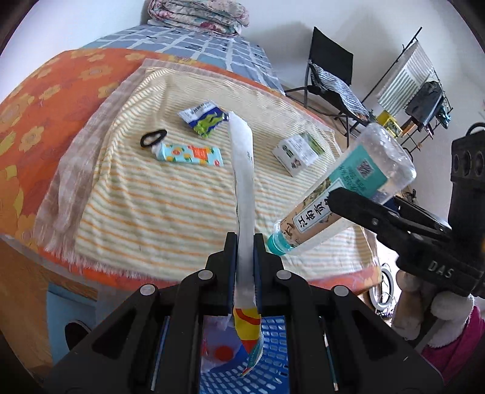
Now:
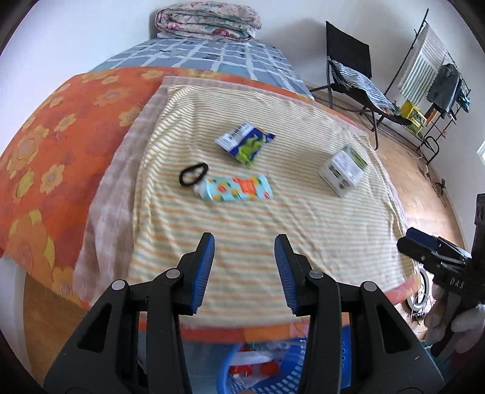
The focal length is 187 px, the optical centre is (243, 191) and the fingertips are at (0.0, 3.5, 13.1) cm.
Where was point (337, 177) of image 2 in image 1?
[290, 157]
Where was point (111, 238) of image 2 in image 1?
[73, 185]
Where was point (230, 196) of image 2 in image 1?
[182, 159]
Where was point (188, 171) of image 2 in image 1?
[149, 135]
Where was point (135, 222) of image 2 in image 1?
[96, 173]
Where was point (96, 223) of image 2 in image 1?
[62, 173]
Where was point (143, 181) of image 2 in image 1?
[109, 140]
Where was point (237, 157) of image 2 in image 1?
[195, 129]
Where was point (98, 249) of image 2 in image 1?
[61, 194]
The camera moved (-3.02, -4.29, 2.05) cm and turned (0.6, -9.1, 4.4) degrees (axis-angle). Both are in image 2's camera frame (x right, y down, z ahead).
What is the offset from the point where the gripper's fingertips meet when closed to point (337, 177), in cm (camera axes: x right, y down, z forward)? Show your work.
Match in image 1: (290, 157)
Lens distortion: small
Without the rotation = (290, 157) rotated by (-0.6, 9.1, -4.4) degrees = (320, 152)
Disparity in y = 152 − 177 = -25 px
Pixels from centre = 152 − 191 = -39 px
Depth = (focal length × move down − pixels from centre × move ahead) / disparity = (187 × (-4.29) − (-39) × 2.05) / (-25) = (-802.23 − (-79.95)) / (-25) = -722.28 / (-25) = 28.9 cm
Right of the camera ≈ 16.0 cm
Down from the camera ≈ -2.4 cm
From the fingertips = (right, down, depth) − fingertips = (16.0, -2.4, 28.9) − (0.0, 3.5, 13.1) = (16.0, -5.9, 15.8) cm
Between the fingers? no
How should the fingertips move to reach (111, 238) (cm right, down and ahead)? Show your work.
Match in image 1: (73, 185)
Lens distortion: too large to triangulate
Estimated depth ≈ 16.3 cm
Right of the camera ≈ -14.5 cm
Down from the camera ≈ 5.1 cm
From the fingertips = (right, down, depth) − fingertips = (-14.5, 5.1, 16.3) − (0.0, 3.5, 13.1) = (-14.5, 1.6, 3.2) cm
Between the fingers? no
